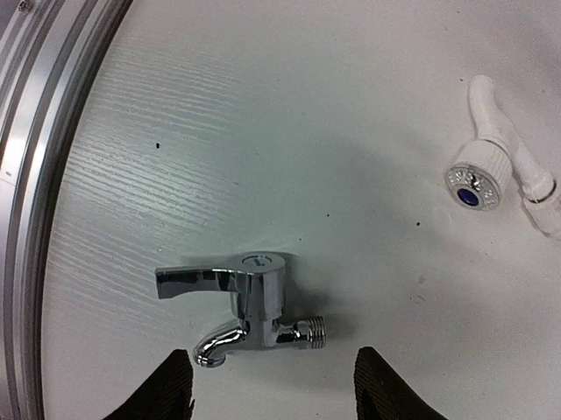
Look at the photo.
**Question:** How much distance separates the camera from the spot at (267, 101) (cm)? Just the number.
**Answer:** 16.5

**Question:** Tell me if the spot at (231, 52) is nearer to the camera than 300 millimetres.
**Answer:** yes

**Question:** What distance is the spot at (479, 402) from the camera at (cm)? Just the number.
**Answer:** 19.6

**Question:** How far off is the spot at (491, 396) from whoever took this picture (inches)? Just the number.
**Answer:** 7.7

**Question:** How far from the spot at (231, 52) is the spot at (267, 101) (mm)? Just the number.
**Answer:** 38

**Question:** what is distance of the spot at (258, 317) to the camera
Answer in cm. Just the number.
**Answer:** 15.4

